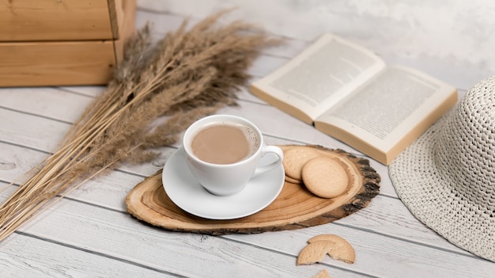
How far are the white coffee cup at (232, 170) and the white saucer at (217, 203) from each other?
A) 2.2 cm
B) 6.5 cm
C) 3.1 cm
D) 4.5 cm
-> B
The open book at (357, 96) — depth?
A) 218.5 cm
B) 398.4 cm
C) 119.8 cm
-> C
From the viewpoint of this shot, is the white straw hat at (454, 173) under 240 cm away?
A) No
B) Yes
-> B
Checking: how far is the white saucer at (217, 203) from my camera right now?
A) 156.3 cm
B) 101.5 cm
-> B
